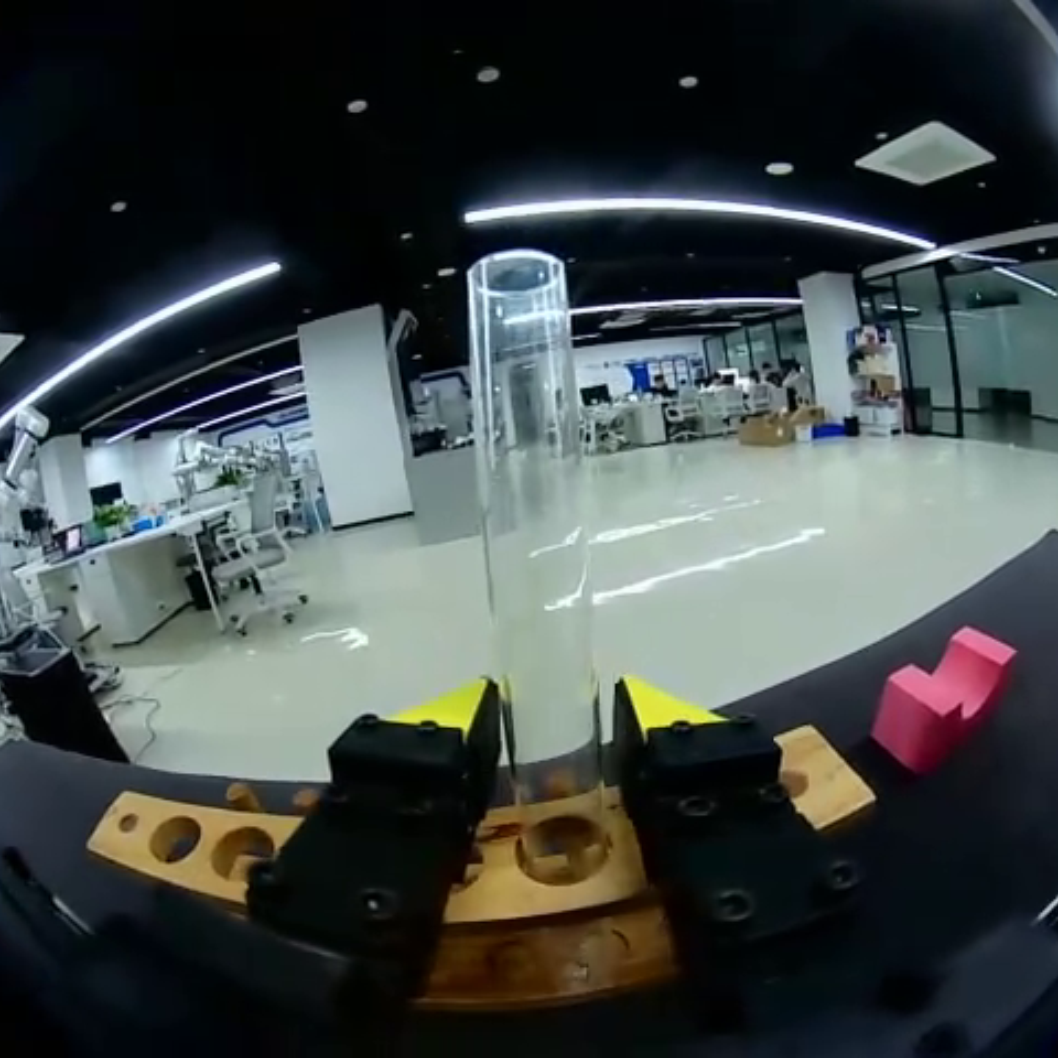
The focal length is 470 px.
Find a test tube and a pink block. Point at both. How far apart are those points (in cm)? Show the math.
Test tube: at (521, 347), depth ~ 9.3 cm
Pink block: at (929, 715), depth ~ 14.6 cm
Difference across the image ~ 21.0 cm
Depth difference = 14.6 - 9.3 = 5.3 cm
Total distance = sqrt(difference across the image**2 + depth difference**2) = sqrt(21.0**2 + 5.3**2) = 21.7 cm
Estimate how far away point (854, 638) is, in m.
1.571
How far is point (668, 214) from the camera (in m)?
3.866
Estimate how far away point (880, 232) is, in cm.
354.9
